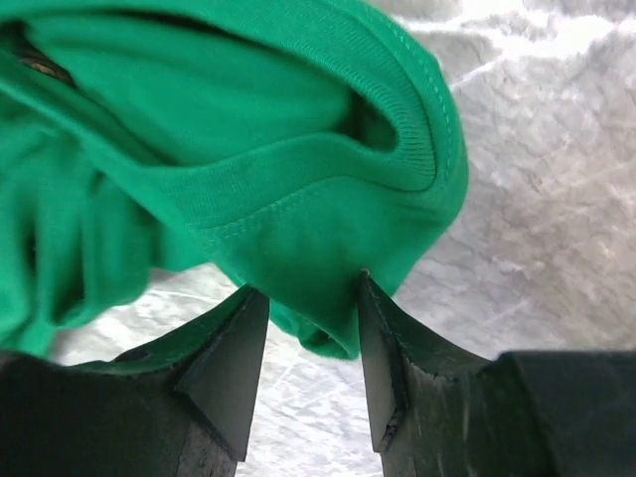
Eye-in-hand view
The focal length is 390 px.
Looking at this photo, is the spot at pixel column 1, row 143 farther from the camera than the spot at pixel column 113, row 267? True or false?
False
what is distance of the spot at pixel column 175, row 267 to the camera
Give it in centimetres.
18.8
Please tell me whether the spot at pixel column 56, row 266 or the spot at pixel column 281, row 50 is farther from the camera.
spot at pixel column 56, row 266
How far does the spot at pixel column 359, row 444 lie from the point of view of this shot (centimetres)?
26.7
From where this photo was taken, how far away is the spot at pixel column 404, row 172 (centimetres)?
12.4
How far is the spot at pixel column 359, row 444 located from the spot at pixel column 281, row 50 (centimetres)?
25.2
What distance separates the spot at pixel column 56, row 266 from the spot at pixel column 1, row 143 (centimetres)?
4.9
